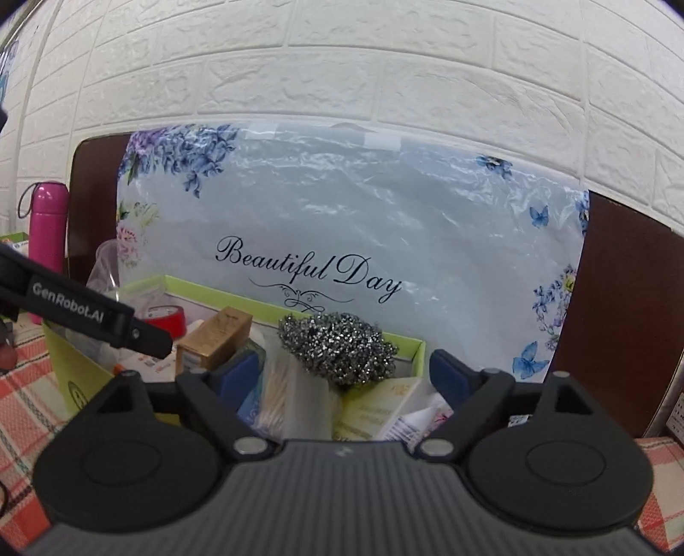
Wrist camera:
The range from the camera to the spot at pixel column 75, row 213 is 34.3 cm.
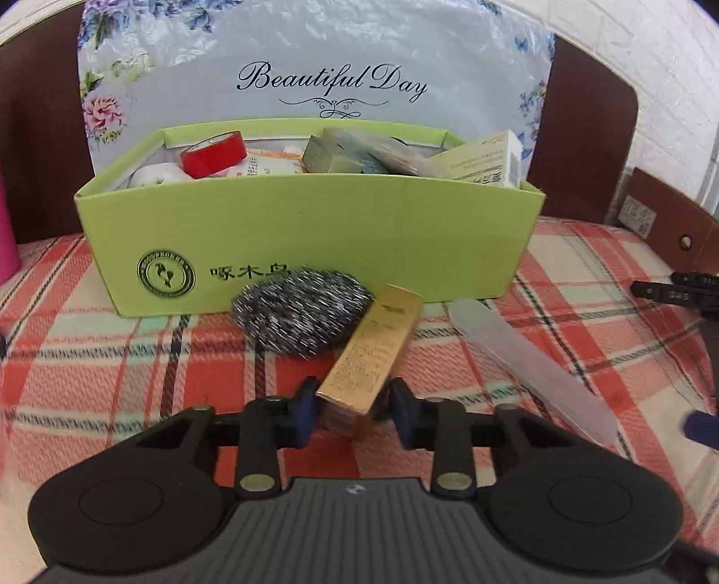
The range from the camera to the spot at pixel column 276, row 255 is 17.5 cm.
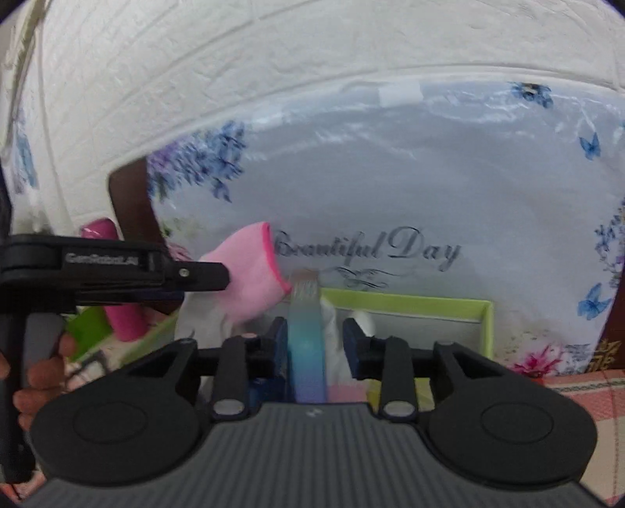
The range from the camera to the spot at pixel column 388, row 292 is 23.7 cm.
